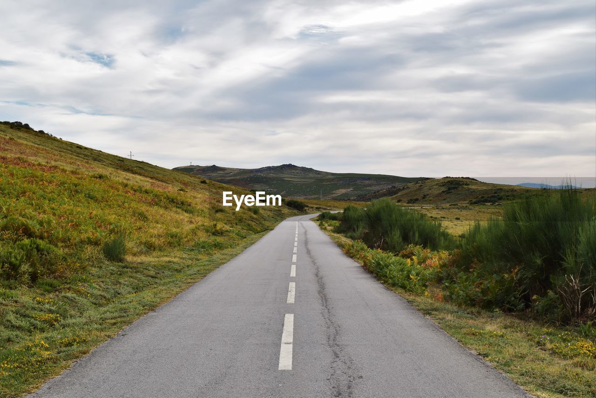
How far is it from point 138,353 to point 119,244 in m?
8.68

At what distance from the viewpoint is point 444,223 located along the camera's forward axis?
52250 mm

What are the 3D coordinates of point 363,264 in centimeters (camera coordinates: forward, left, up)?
(1522, -245, -245)

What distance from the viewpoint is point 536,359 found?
209 inches

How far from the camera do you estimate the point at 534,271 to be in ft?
26.2

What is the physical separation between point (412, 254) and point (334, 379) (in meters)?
14.4

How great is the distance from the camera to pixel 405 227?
21.9 meters

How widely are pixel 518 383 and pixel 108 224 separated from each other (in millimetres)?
15720

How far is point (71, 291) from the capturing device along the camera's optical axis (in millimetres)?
8969

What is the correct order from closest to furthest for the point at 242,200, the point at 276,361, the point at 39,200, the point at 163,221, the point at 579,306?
the point at 276,361
the point at 579,306
the point at 39,200
the point at 163,221
the point at 242,200

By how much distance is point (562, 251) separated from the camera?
7.53 metres

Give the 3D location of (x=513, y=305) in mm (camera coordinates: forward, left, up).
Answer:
(8195, -4356, -2147)

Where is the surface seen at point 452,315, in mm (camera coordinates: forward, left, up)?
(7844, -2982, -2244)

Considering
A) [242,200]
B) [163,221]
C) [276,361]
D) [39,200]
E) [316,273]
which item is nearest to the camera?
[276,361]

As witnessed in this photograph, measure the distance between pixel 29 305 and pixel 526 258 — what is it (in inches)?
381

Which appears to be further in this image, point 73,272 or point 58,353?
point 73,272

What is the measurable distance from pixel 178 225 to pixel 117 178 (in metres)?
15.9

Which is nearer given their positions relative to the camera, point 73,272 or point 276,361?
point 276,361

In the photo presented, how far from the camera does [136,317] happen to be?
24.6ft

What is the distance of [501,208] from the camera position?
1012 centimetres

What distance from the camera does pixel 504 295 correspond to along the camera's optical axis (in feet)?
27.4

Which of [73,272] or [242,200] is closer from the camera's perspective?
[73,272]

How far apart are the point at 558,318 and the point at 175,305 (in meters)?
7.21
